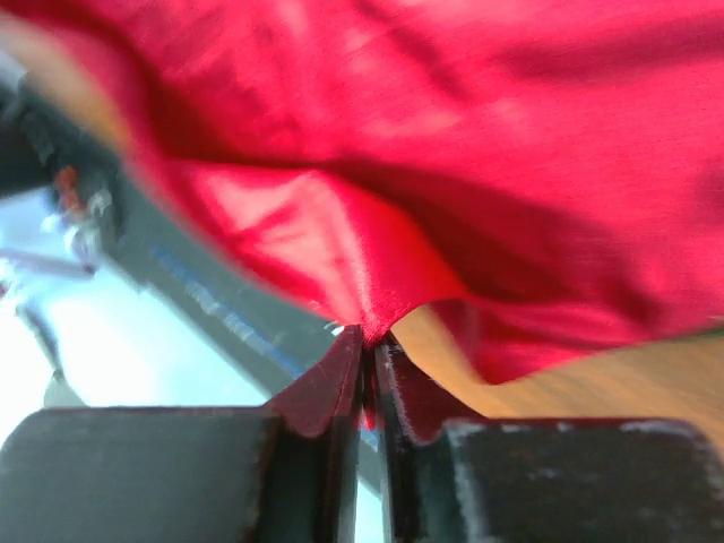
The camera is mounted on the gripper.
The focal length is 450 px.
Seen from the wrist camera, the cloth at (509, 161) is offset from the fingertips by 0.049m right.
Seen from the camera, the cloth at (509, 161) lies at a depth of 0.151m.
